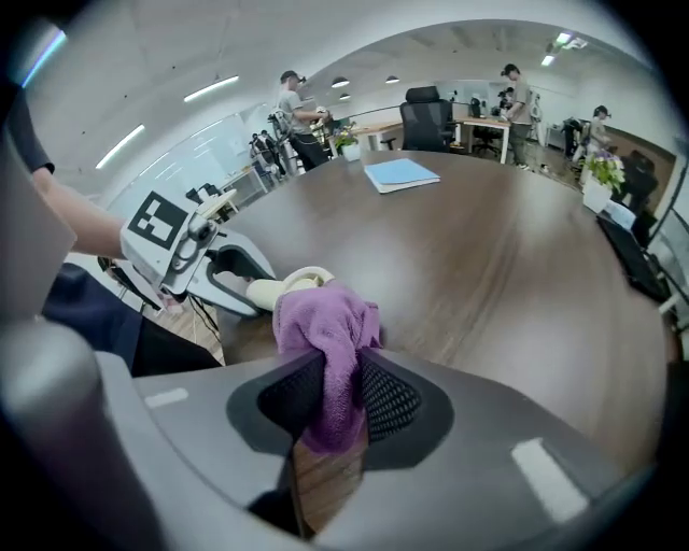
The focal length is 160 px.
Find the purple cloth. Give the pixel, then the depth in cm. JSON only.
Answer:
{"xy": [324, 335], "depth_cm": 10.0}

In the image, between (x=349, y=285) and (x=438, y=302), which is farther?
(x=349, y=285)

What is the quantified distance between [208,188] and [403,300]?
4919 mm

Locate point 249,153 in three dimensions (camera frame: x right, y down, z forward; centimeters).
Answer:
(-269.9, -328.1, 365.8)

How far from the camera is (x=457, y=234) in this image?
0.676ft

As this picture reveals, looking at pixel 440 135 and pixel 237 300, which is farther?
pixel 440 135

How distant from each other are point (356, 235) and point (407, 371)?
0.224 m

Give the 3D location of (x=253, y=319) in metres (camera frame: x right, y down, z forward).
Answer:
(-0.127, 0.071, 0.206)

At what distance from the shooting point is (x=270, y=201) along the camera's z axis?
549 mm

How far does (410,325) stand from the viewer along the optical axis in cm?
14.8

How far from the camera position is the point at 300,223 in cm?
35.2

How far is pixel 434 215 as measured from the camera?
24.6cm

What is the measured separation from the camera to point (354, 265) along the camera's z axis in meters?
0.222

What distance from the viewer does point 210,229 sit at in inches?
6.49

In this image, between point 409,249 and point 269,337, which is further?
point 409,249

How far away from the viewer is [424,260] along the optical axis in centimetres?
19.3

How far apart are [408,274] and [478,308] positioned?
0.279 ft

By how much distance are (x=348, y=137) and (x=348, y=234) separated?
54.9 cm
